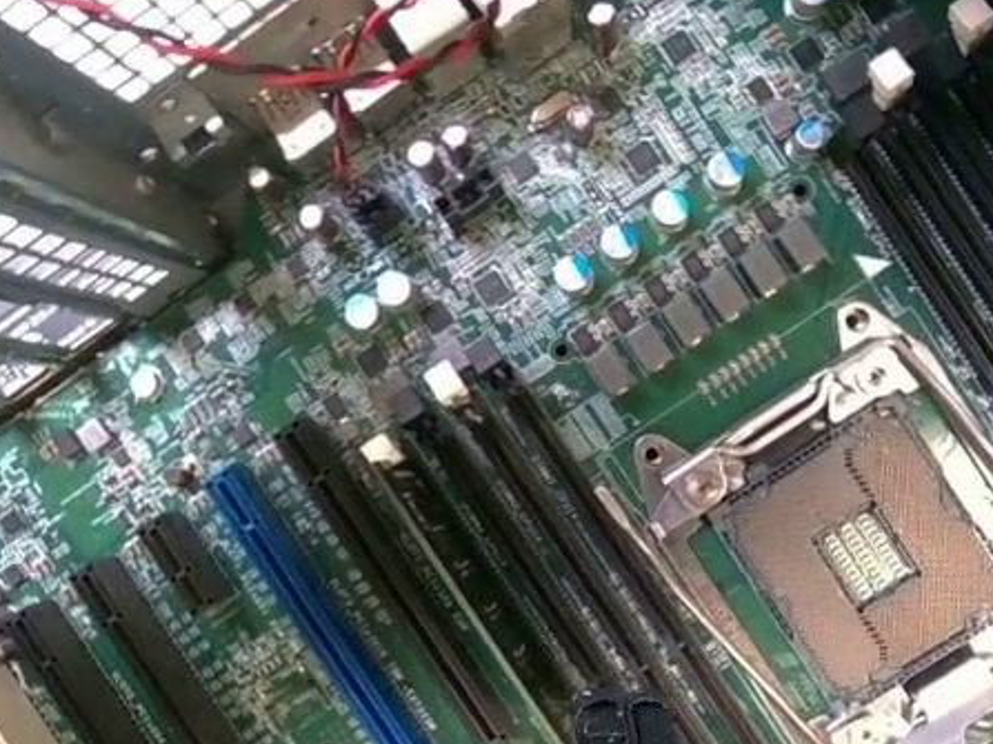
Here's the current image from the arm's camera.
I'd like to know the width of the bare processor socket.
Approximately 1.9 inches.
